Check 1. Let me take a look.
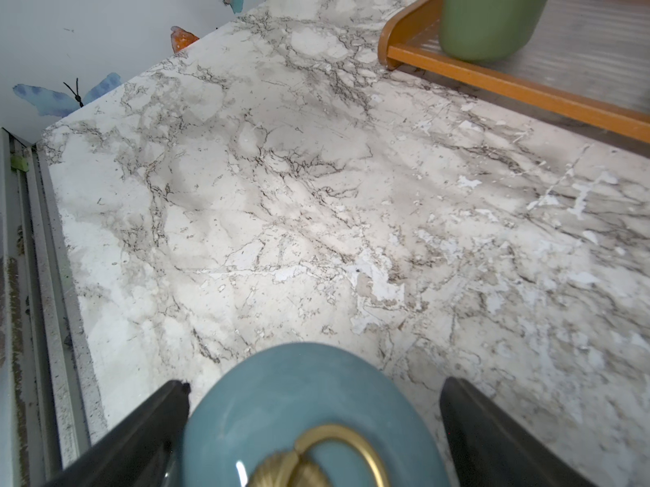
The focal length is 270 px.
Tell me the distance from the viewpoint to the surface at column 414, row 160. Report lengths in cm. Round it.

22cm.

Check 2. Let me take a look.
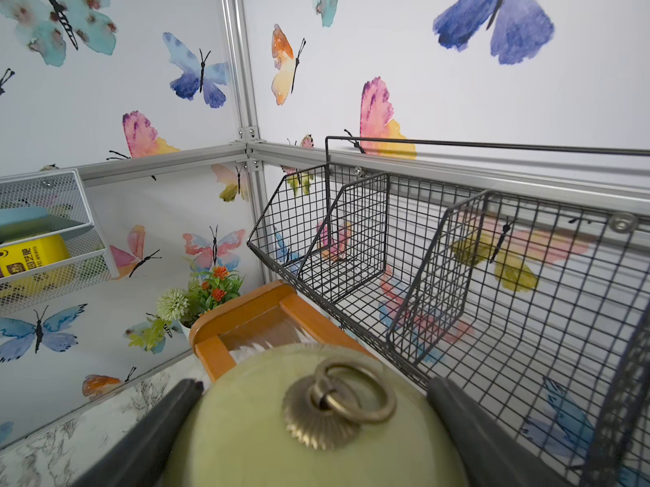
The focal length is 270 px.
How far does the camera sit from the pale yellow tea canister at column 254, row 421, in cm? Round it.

7cm.

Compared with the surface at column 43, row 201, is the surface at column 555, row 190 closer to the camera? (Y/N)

Y.

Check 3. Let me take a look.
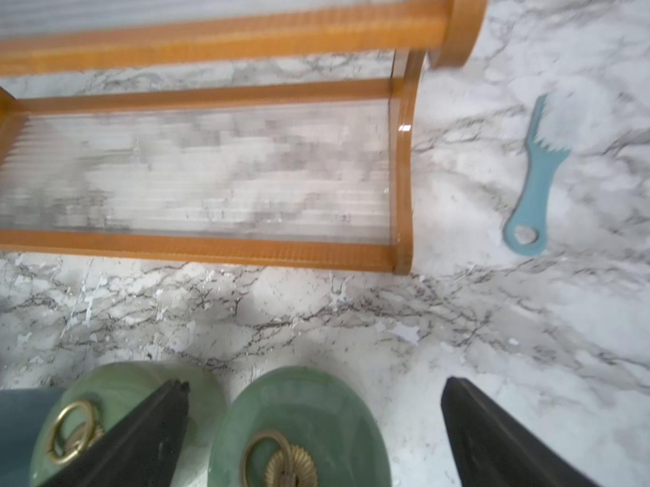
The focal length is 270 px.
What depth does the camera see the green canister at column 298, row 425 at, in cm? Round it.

12cm.

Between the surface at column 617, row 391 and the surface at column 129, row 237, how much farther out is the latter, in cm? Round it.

5cm.

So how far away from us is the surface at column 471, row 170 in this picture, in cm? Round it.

26cm.

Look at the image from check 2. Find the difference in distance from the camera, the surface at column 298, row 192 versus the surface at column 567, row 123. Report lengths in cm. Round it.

31cm.

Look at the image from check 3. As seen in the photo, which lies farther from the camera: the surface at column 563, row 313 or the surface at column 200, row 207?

The surface at column 200, row 207.

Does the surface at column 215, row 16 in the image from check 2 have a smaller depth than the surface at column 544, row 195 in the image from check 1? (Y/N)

N.

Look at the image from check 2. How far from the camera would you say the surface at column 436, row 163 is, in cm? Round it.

31cm.

